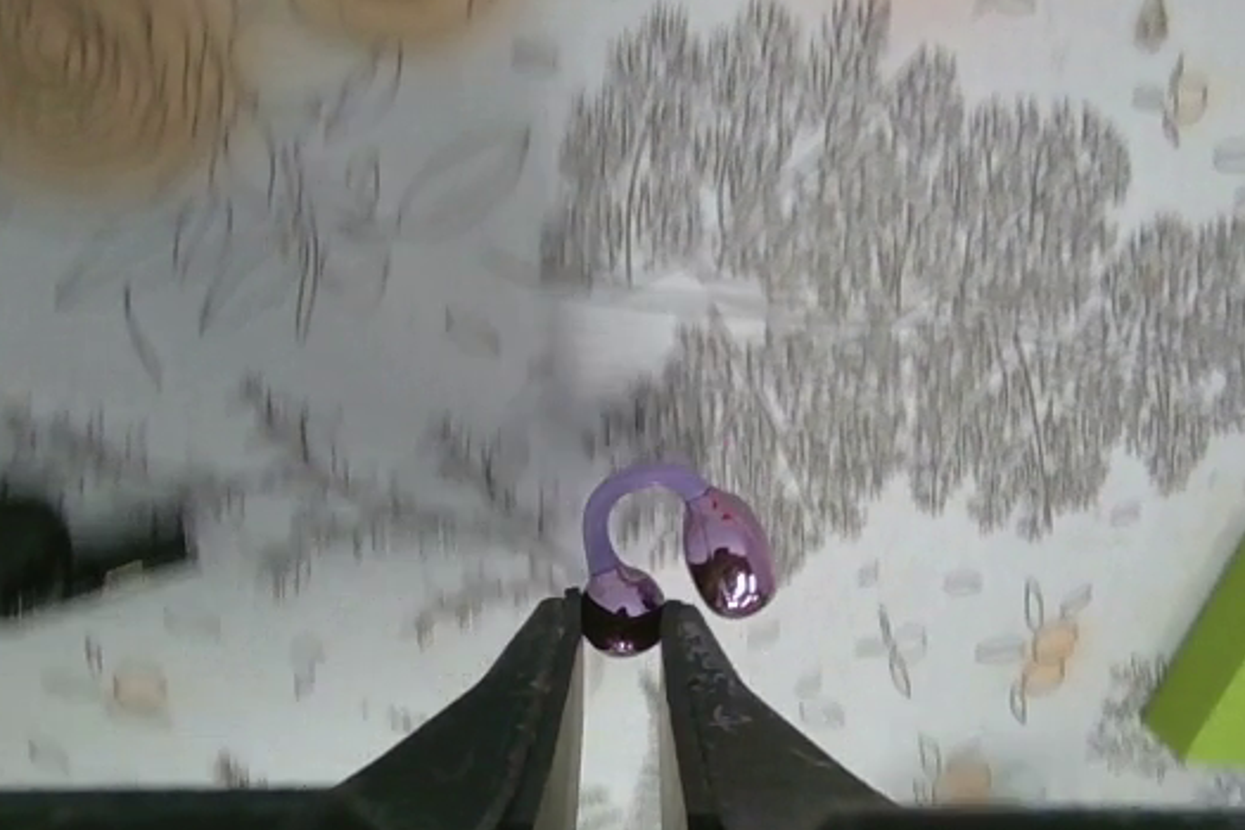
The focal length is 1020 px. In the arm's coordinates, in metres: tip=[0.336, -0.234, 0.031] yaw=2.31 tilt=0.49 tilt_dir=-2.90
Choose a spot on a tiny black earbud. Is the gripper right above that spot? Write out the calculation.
Tiny black earbud: at (24, 567)
Where the gripper would land: (592, 563)
Error right in the image ≈ -0.079 m
Error up in the image ≈ 0.015 m
Image right, in the arm's axes = (cos(yaw), sin(yaw)) = (cos(2.31), sin(2.31)) = (-0.674, 0.739)
Image up, in the arm's axes = (-sin(yaw), cos(yaw)) = (-0.739, -0.674)
Move = error right × image right + error up × image up = -0.079 × (-0.674, 0.739) + 0.015 × (-0.739, -0.674) = (0.042, -0.068) m
Goal = tip + move = (0.336, -0.234) + (0.042, -0.068) = (0.378, -0.302) m
Length of the move = √(0.042² + (-0.068)²) = 0.080 m
Lined up (within 0.02 m)? 0.080 ≥ 0.02, so no
